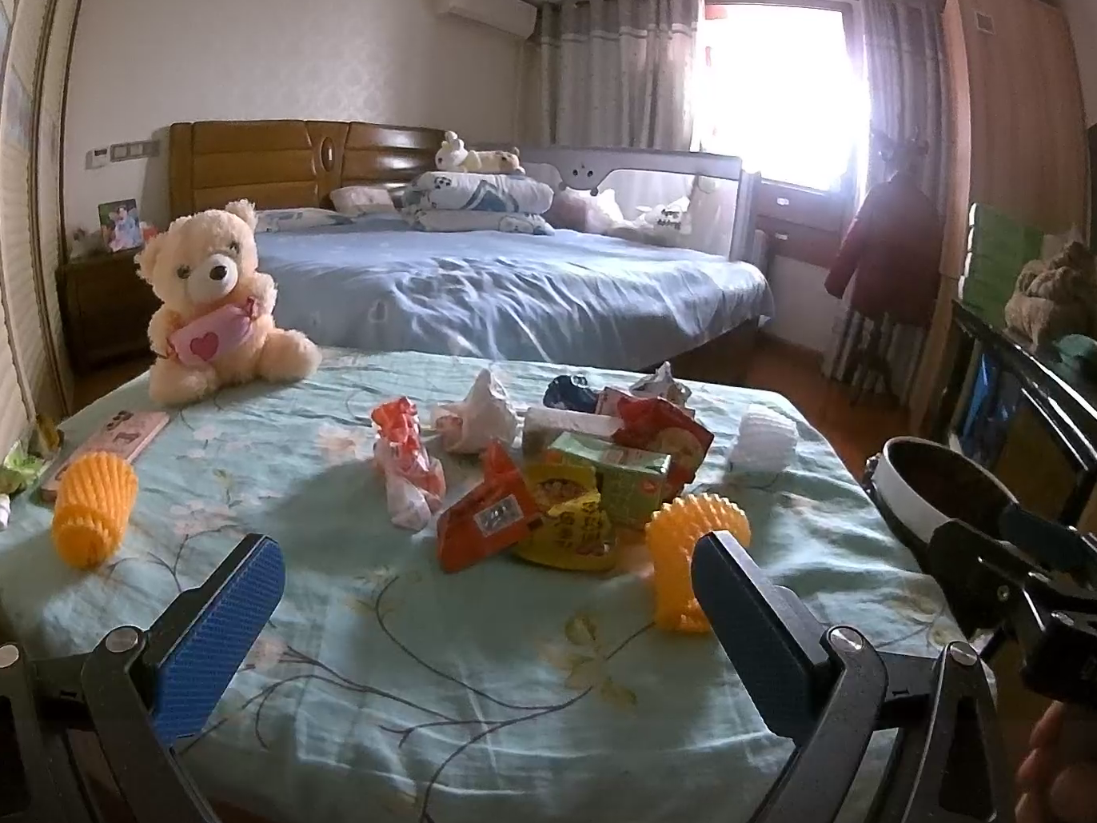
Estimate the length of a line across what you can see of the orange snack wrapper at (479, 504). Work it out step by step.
Actual size: about 5.9 cm
Edges: (438, 525), (525, 481)
Apparent size = sqrt((525 - 438)^2 + (525 - 481)^2) = 97 px
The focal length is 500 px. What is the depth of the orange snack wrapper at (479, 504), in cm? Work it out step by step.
Distance from the camera = focal length * actual size / apparent size = 500 * 5.9 / 97 = 30.4 cm
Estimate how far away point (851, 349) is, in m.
2.013
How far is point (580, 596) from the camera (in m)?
0.265
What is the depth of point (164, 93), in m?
1.686
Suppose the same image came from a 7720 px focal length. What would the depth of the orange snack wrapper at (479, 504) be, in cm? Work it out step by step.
Distance from the camera = focal length * actual size / apparent size = 7720 * 5.9 / 97 = 469.6 cm
